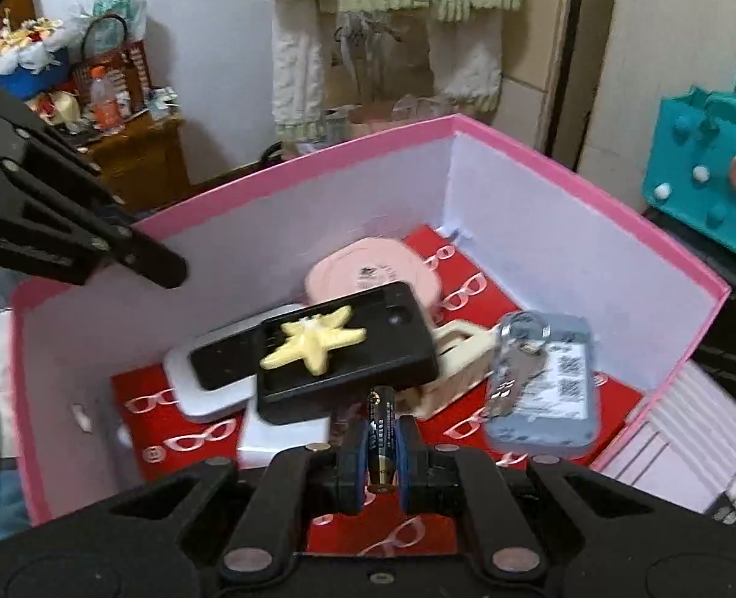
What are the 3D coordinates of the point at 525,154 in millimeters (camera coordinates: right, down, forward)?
(97, -91, 261)

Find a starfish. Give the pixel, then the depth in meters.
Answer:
(314,345), 0.219 meters

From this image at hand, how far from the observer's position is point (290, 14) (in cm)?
79.3

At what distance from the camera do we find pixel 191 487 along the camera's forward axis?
0.254 ft

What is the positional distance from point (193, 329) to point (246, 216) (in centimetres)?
8.0

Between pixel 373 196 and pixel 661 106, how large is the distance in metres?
0.590

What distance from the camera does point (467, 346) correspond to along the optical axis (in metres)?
0.239

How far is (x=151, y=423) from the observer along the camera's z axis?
0.229 m

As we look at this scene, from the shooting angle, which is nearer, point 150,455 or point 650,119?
point 150,455

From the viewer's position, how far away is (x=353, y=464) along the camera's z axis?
9.6cm

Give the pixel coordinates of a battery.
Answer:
[381, 435]

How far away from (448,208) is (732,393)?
730 millimetres

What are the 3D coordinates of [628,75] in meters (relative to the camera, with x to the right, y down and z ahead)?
(0.528, -0.469, 0.734)

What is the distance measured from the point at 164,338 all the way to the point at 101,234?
104mm

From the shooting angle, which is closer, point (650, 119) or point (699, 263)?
point (699, 263)

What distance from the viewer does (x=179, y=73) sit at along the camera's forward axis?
4.107 ft

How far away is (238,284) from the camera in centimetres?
27.1

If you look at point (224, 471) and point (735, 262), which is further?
point (735, 262)

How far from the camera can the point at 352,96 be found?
143.3cm
